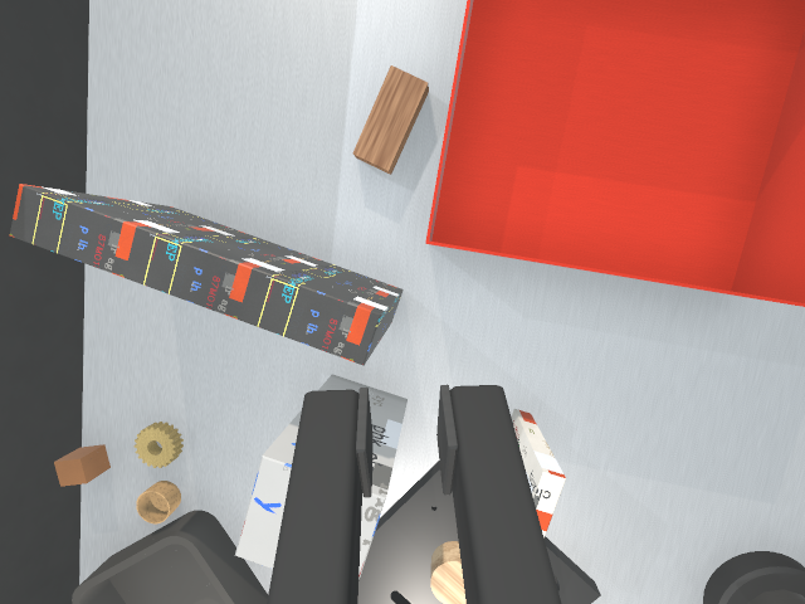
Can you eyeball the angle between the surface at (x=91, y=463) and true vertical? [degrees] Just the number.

0

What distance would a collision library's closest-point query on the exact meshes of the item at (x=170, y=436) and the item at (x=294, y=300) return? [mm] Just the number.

157

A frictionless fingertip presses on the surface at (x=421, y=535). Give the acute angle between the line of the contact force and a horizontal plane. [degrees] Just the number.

90

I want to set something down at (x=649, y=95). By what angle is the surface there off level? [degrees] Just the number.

0

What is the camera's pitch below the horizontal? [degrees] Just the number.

81

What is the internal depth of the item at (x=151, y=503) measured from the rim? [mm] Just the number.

15

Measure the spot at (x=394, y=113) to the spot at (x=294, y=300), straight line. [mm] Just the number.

172

